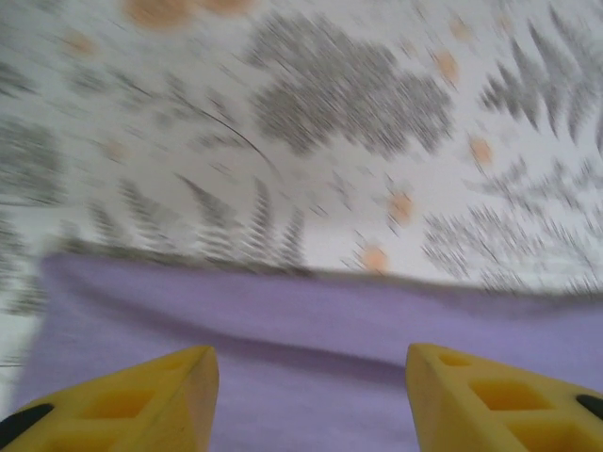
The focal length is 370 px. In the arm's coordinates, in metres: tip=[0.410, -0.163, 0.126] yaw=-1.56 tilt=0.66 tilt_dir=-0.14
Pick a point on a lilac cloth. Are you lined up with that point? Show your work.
Lilac cloth: pixel (313, 348)
Spot straight below the gripper: (289, 329)
Offset right in the image ≈ 0.012 m
Offset up in the image ≈ -0.010 m
Image right, in the arm's axes = (cos(yaw), sin(yaw)) = (cos(-1.56), sin(-1.56)) = (0.011, -1.000)
Image up, in the arm's axes = (-sin(yaw), cos(yaw)) = (1.000, 0.011)
Move = offset right × image right + offset up × image up = 0.012 × (0.011, -1.000) + (-0.010) × (1.000, 0.011) = (-0.010, -0.012) m
Target = tip + move = (0.410, -0.163) + (-0.010, -0.012) = (0.400, -0.175) m
Length of the move = √((-0.010)² + (-0.012)²) = 0.016 m
Lined up (within 0.02 m)? 0.016 < 0.02, so yes
